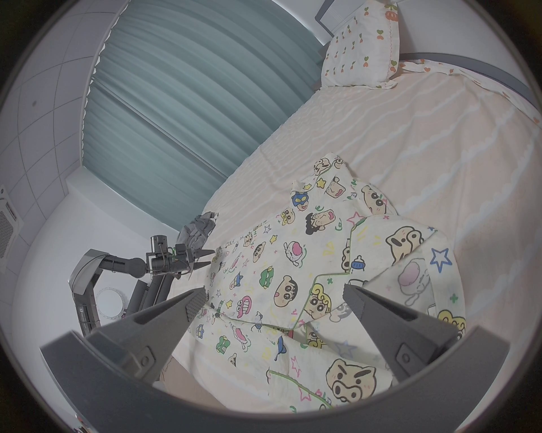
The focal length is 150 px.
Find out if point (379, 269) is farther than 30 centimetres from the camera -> no
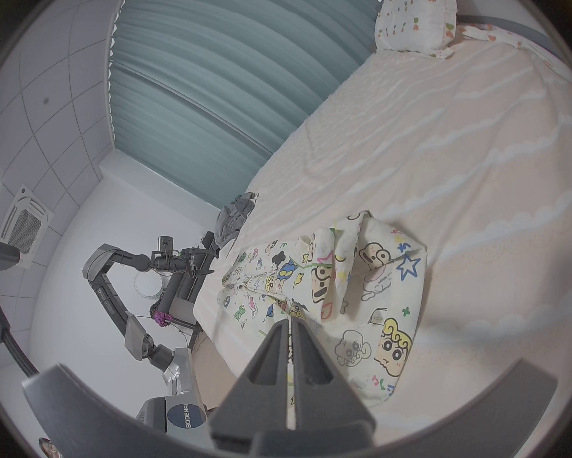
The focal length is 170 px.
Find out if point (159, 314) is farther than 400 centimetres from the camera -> no
